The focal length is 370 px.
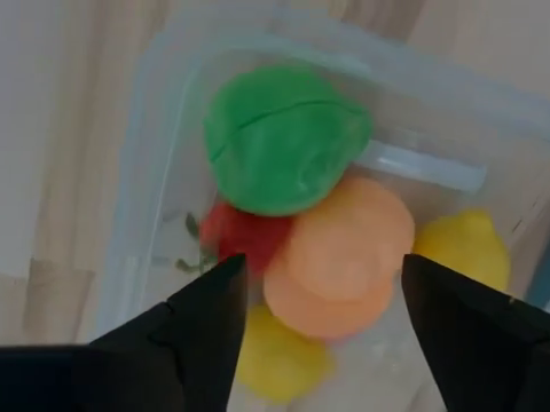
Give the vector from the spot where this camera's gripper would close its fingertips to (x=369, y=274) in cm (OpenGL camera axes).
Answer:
(2.0, -0.6, -3.0)

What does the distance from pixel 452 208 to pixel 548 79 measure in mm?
69

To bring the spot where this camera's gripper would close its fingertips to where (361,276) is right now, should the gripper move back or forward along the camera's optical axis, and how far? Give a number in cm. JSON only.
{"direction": "forward", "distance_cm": 2.9}

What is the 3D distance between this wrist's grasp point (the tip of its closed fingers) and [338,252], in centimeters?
2.8

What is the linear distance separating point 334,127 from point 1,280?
0.163 metres

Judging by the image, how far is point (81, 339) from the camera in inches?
7.44

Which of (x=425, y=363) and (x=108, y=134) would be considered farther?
(x=425, y=363)

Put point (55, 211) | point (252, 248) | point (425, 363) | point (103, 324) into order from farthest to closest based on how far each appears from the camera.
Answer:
point (425, 363) > point (103, 324) > point (55, 211) > point (252, 248)

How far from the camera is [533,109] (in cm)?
16.1

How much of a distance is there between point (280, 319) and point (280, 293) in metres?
0.015

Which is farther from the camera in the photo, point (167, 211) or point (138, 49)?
point (167, 211)

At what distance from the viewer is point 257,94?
0.109 meters

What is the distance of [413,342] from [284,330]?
10.1 centimetres

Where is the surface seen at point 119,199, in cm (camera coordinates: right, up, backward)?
(-6.6, 0.3, -16.0)

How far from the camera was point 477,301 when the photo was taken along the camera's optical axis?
2.84 inches

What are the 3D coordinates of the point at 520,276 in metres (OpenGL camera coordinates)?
(0.139, -0.040, -0.201)

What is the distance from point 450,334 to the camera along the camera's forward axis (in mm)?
78

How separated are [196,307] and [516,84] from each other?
0.534 feet

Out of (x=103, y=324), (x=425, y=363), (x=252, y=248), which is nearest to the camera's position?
(x=252, y=248)

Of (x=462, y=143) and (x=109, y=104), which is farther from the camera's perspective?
(x=462, y=143)

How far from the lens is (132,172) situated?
0.156 metres

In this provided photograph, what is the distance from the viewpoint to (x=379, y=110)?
15.4cm

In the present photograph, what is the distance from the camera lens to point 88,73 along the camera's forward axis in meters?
0.139

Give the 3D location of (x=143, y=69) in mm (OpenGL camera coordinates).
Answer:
(-49, 51, -140)

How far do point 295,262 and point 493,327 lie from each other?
3.22 inches

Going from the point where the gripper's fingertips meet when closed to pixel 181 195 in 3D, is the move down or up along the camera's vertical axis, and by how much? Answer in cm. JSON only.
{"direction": "up", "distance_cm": 2.5}

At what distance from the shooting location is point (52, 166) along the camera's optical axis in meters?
0.152
